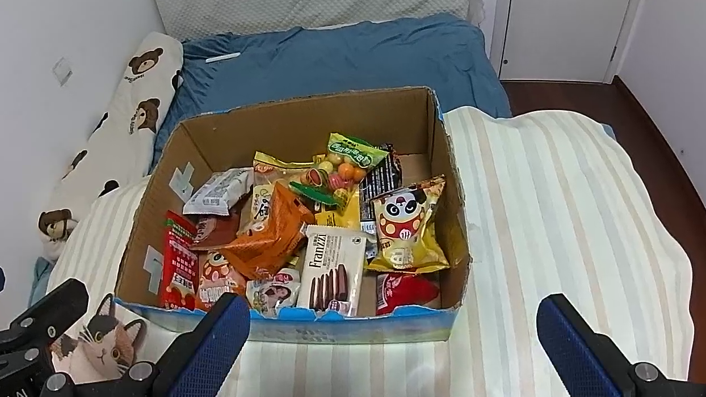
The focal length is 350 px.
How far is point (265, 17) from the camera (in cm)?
141.1
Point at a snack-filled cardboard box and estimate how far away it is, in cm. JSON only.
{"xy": [402, 117], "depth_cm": 44.6}
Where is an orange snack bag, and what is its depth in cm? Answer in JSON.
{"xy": [263, 250], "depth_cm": 37.7}
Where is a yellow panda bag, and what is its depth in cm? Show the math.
Pixel: (405, 214)
Edges: (405, 187), (408, 271)
Span in pixels = √((408 - 405)² + (271 - 187)²) = 84 px
Real span ≈ 9.3 cm
Distance = focal length × real span / span in pixels = 350 × 9.3 / 84 = 38.8 cm
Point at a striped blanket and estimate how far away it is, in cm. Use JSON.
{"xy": [559, 211], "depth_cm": 43.9}
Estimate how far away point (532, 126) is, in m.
0.531
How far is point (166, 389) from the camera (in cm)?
6.0
